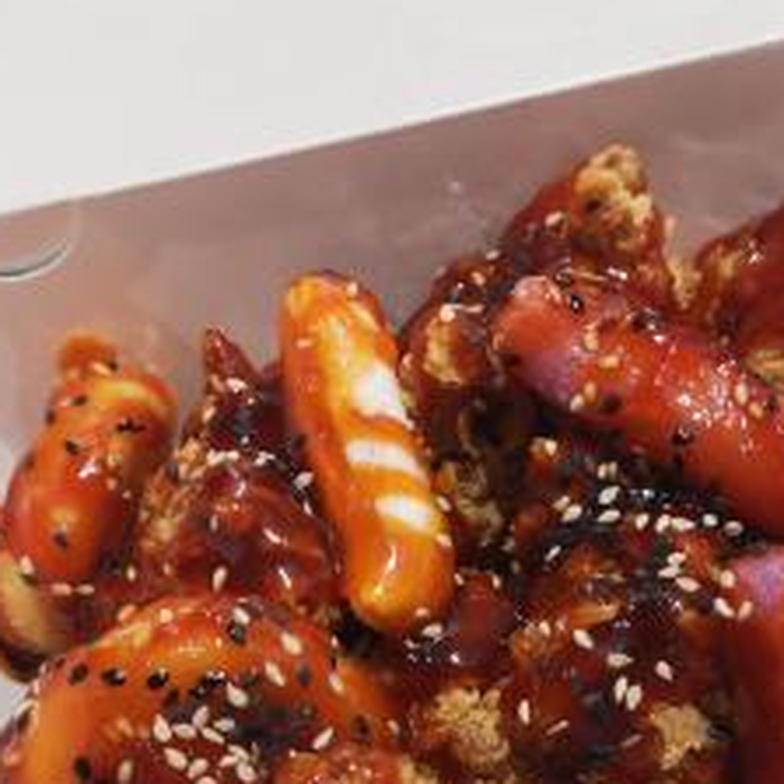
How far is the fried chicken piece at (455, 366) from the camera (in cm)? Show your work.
Edge pixels: (651, 185), (434, 464)
True size ≈ 6.6 cm
Size in the image = √((651 − 434)² + (464 − 185)²) = 353 px
Focal length ≈ 1220 px
Distance from the camera = focal length × true size ÷ size in the image = 1220 × 6.6 ÷ 353 = 22.8 cm
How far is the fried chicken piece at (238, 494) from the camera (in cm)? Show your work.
Edge pixels: (218, 330), (218, 591)
True size ≈ 4.8 cm
Size in the image = 591 − 330 = 261 px
Distance from the camera = focal length × true size ÷ size in the image = 1220 × 4.8 ÷ 261 = 22.4 cm
